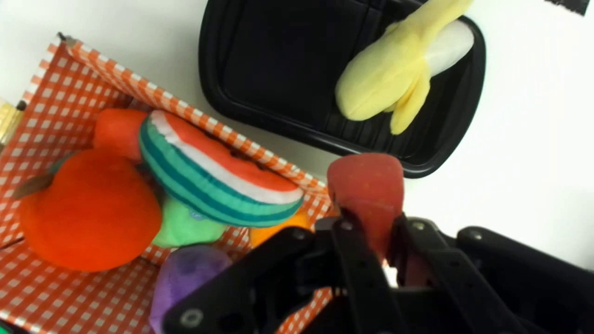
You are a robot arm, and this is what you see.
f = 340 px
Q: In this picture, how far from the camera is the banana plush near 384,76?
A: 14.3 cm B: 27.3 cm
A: B
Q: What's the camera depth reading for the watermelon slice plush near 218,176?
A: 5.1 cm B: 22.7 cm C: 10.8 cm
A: B
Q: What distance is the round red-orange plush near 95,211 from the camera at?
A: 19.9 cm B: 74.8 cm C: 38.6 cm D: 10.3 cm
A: A
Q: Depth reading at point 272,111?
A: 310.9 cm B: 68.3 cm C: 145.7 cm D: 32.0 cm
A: D
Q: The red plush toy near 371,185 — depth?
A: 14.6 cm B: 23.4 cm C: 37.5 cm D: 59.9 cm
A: A
